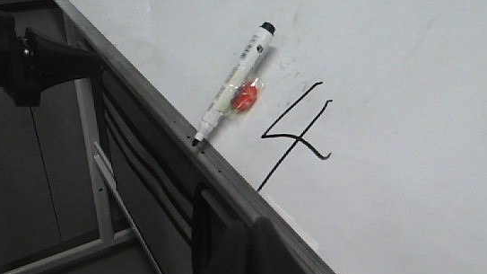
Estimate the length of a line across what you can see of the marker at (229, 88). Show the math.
Real size ≈ 13.2 cm
Endpoints: (194, 145), (271, 24)
Size in the image = √((271 − 194)² + (145 − 24)²) = 143 px
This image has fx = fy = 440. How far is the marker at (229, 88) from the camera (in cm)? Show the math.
Distance from the camera = focal length × real size / size in the image = 440 × 13.2 / 143 = 40.6 cm
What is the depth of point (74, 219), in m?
1.274
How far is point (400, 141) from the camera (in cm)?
30.1
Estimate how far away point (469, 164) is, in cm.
26.9
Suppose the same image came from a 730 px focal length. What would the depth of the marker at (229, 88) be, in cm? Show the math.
Distance from the camera = focal length × real size / size in the image = 730 × 13.2 / 143 = 67.4 cm
